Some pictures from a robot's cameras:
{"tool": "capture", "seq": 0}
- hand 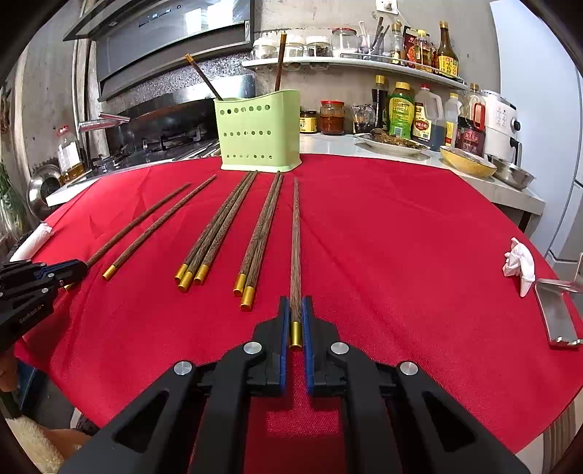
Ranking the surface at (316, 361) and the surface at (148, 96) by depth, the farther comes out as the surface at (148, 96).
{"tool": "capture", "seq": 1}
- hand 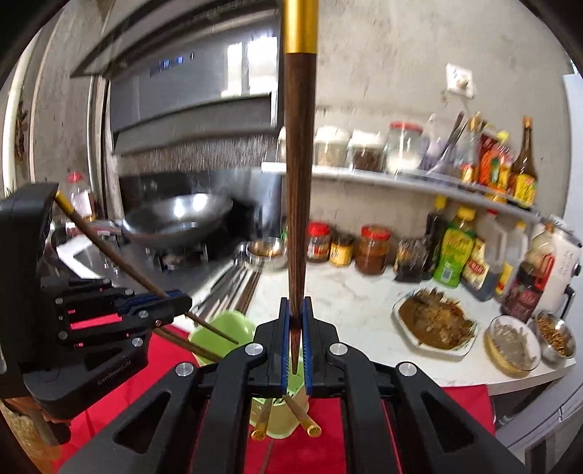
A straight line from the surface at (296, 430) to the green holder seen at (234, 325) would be 182 mm long.
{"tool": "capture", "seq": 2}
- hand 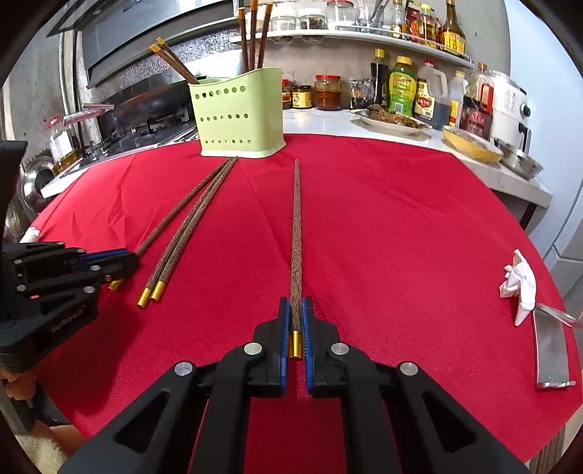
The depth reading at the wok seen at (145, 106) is 450 mm.
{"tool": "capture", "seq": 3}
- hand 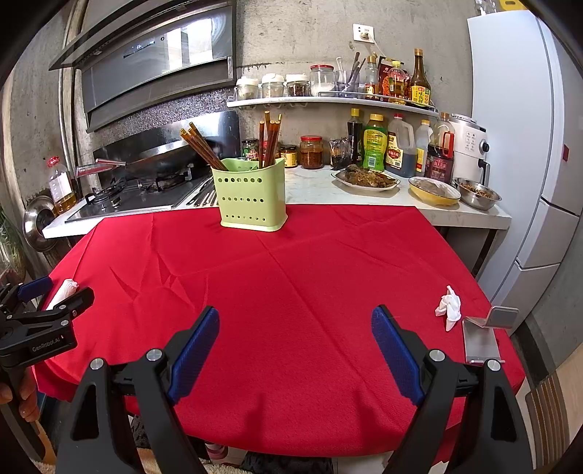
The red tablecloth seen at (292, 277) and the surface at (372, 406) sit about 219 mm from each other.
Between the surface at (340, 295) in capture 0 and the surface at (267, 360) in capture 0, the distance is 84 mm.
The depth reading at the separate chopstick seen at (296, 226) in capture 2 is 185 mm.
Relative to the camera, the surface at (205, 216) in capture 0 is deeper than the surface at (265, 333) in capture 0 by 152 mm.
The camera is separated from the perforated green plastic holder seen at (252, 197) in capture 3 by 422 mm.
